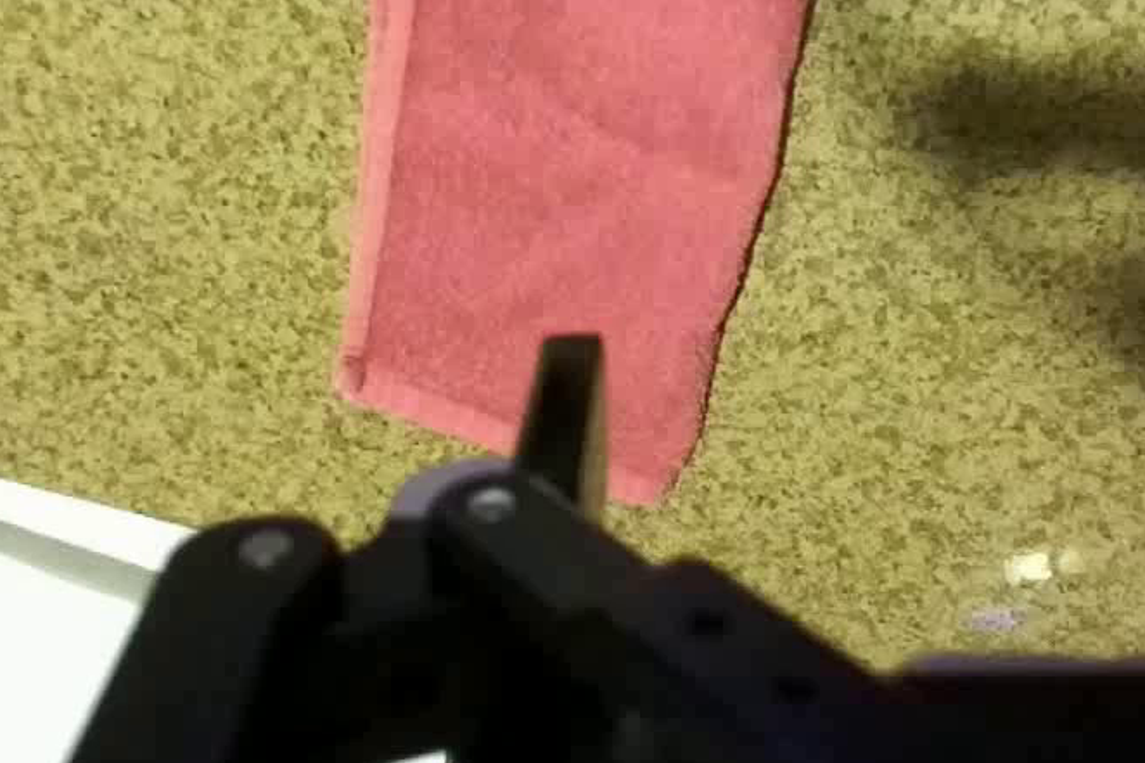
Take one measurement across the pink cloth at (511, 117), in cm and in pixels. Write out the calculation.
Real size: about 15.1 cm
Endpoints: (366, 106), (780, 138)
Size in pixels = sqrt((780 - 366)^2 + (138 - 106)^2) = 415 px
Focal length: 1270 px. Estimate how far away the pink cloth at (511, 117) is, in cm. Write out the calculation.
Distance from the camera = focal length * real size / size in pixels = 1270 * 15.1 / 415 = 46.2 cm
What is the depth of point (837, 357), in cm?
47.6
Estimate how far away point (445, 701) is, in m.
0.12
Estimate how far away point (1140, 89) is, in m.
0.41
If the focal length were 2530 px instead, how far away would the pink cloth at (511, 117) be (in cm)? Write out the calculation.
Distance from the camera = focal length * real size / size in pixels = 2530 * 15.1 / 415 = 92.1 cm
